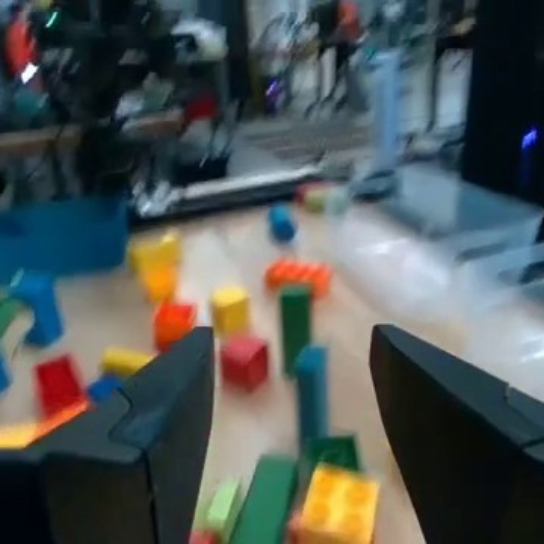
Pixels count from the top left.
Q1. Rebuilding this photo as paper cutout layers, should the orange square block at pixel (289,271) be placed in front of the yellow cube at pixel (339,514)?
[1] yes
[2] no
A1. 2

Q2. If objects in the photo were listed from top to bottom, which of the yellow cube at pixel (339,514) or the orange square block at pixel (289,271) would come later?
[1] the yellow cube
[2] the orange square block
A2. 1

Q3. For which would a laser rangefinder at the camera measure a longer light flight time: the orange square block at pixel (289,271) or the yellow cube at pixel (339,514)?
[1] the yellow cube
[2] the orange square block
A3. 2

